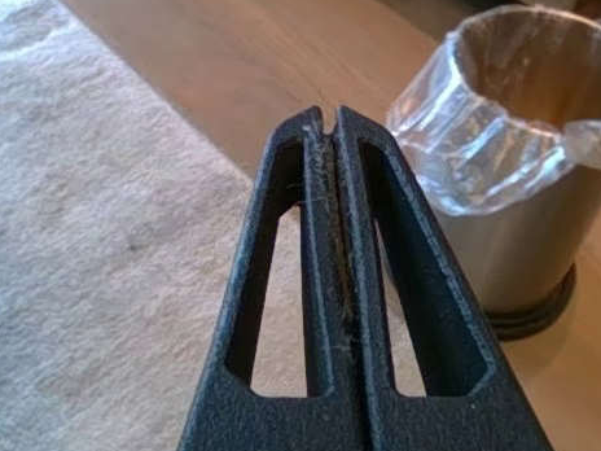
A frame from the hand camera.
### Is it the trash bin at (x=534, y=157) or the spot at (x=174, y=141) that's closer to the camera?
the trash bin at (x=534, y=157)

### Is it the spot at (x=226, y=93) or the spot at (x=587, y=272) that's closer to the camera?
the spot at (x=587, y=272)

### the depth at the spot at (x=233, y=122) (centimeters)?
approximately 117.9 centimeters

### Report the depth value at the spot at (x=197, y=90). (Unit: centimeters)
approximately 122.0 centimeters

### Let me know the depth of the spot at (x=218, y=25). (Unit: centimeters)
approximately 132.4 centimeters

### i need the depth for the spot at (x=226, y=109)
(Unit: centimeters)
approximately 120.0 centimeters

